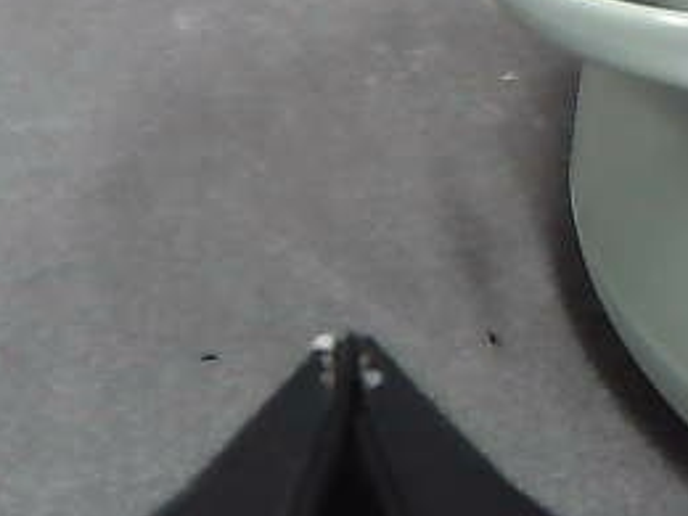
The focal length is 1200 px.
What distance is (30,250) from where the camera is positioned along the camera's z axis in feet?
1.151

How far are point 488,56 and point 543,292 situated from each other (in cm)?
12.7

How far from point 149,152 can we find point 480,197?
0.109 metres

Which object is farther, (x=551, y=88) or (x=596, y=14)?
(x=551, y=88)

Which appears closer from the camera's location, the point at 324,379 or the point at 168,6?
the point at 324,379

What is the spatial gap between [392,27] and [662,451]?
0.703ft

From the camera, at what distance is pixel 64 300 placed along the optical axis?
33.2cm

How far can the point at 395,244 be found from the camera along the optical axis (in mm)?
344

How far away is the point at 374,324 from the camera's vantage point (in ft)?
1.048

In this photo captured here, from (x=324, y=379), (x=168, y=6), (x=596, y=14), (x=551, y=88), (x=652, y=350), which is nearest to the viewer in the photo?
(x=324, y=379)

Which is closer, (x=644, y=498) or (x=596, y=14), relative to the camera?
(x=596, y=14)

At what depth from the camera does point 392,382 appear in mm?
118

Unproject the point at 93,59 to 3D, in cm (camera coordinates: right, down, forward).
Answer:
(-9.2, -7.3, 43.8)

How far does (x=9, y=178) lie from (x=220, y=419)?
13.0 centimetres

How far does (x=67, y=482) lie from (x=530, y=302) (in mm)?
126

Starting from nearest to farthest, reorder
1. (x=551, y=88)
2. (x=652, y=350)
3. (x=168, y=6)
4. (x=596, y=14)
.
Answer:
(x=596, y=14)
(x=652, y=350)
(x=551, y=88)
(x=168, y=6)

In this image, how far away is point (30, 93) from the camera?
0.421 metres

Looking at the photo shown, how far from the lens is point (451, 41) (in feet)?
1.422

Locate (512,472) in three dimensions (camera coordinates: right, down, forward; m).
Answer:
(0.038, 0.048, 0.279)

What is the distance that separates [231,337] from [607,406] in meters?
0.097

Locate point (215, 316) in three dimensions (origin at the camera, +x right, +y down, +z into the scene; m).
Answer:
(-0.034, 0.015, 0.324)

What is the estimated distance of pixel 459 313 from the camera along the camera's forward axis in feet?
1.051

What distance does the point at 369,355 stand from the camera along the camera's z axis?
0.127 metres
